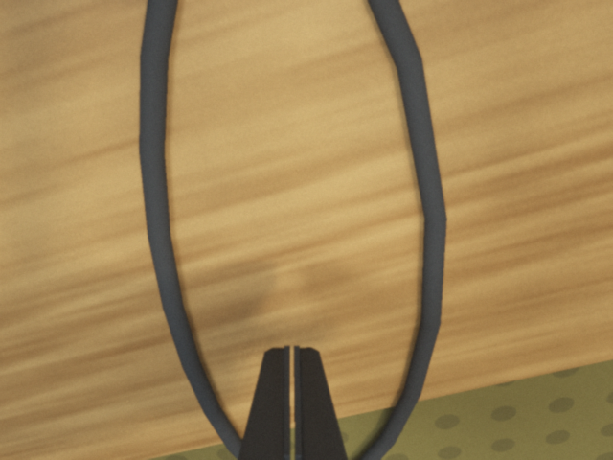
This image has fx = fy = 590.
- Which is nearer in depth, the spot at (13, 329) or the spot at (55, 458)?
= spot at (13, 329)
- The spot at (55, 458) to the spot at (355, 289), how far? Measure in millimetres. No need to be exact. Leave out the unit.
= 139
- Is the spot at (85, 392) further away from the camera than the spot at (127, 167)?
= yes
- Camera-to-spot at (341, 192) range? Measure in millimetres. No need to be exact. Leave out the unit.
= 157
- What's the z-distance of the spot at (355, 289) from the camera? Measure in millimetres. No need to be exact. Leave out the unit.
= 179
